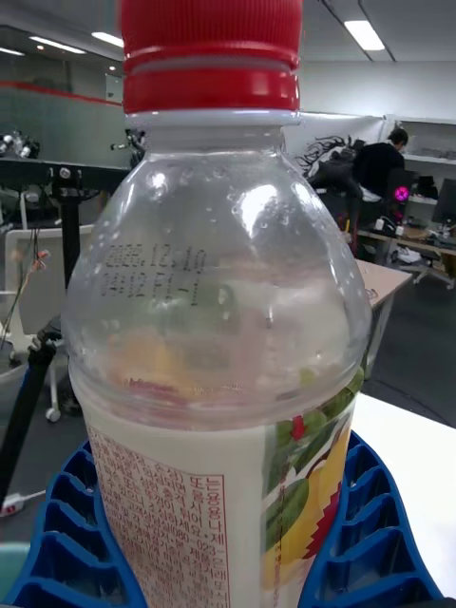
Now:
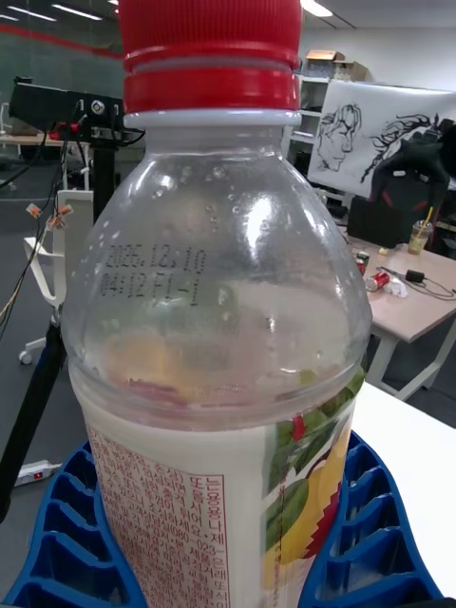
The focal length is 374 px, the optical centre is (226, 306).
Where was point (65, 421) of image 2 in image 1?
[31, 453]
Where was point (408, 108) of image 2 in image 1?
[324, 131]
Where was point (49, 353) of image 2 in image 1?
[32, 377]
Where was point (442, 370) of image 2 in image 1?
[377, 361]
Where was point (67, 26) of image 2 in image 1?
out of view
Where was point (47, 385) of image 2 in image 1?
[32, 403]
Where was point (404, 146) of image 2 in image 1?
[321, 167]
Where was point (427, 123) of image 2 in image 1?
[343, 144]
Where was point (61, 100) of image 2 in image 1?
[34, 169]
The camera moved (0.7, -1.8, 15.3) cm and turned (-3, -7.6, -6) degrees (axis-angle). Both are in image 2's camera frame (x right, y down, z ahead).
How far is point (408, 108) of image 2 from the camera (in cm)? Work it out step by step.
In image 1: (324, 131)
Lens distortion: small
Without the rotation = (324, 131) rotated by (3, 7.6, 6) degrees = (403, 112)
Parallax in x = 403 - 408 = -5 px, too small to triangulate
Depth by eye ≈ 484.9 cm
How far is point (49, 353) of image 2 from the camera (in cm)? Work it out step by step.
In image 1: (32, 377)
Lens distortion: small
Without the rotation = (32, 377) rotated by (3, 7.6, 6) degrees = (87, 337)
Parallax in x = 87 - 49 = 38 px
Pixels from centre = 87 - 226 = -139 px
Depth = (focal length * move right - pixels from centre * move ahead) / parallax = (374 * 0.7 - (-139) * 15.3) / 38 = (261.8 - (-2126.7)) / 38 = 2388.5 / 38 = 62.9 cm
